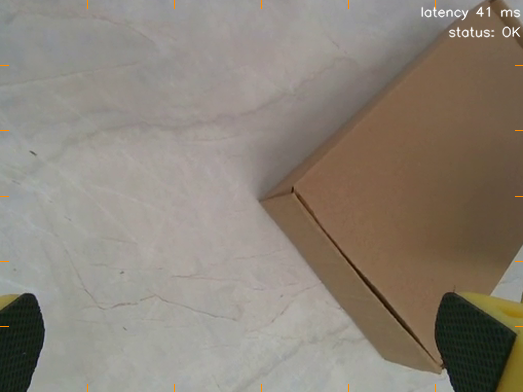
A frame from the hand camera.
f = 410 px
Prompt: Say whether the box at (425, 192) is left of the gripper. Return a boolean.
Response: false

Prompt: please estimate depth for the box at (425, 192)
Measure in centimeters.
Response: 28.9 cm

